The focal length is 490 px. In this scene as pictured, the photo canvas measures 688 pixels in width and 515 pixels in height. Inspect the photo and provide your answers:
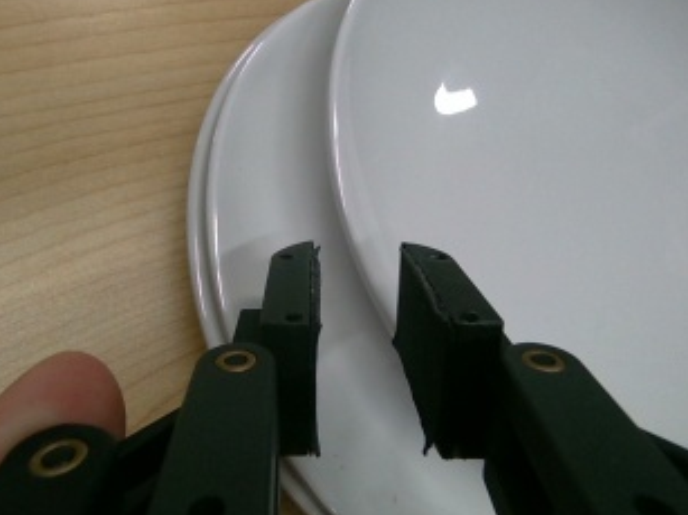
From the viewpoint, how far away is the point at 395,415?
100 mm

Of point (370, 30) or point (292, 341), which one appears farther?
point (370, 30)

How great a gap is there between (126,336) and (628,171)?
18.6 cm

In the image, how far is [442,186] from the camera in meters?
0.159

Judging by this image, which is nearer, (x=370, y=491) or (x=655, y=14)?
(x=370, y=491)

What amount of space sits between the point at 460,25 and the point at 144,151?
121mm

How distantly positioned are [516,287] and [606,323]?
0.036 meters

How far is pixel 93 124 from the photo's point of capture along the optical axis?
13.0 cm

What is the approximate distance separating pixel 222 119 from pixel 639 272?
151mm

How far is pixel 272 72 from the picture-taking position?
139 millimetres

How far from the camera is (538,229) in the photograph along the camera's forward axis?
168 mm

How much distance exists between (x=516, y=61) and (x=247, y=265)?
0.463 feet

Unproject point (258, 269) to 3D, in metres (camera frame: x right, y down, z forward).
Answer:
(-0.019, 0.003, 0.107)

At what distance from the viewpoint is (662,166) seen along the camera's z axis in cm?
19.7

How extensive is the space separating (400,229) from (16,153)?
103mm

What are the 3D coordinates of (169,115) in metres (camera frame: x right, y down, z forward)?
(-0.052, -0.042, 0.141)

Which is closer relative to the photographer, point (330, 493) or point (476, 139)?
point (330, 493)

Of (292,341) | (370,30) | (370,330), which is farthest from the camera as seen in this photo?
(370,30)

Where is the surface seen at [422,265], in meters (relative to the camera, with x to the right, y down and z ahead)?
(0.014, 0.001, 0.091)

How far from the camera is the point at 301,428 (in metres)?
0.076

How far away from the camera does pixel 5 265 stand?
109 millimetres

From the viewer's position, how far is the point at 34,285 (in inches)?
4.33

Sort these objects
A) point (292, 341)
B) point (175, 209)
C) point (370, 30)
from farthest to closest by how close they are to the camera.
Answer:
point (370, 30) > point (175, 209) > point (292, 341)
